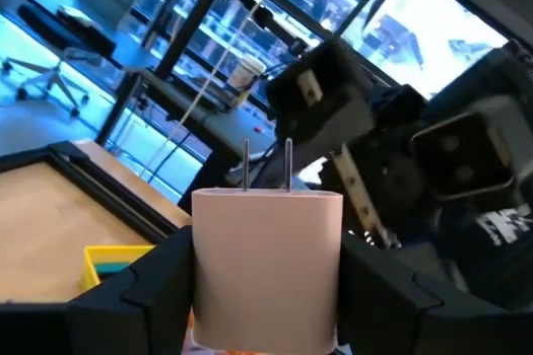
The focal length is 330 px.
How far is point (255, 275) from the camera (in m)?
0.088
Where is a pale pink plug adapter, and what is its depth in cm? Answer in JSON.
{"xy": [267, 264], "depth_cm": 8.8}
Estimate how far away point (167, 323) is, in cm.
7.6
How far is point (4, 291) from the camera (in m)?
0.386
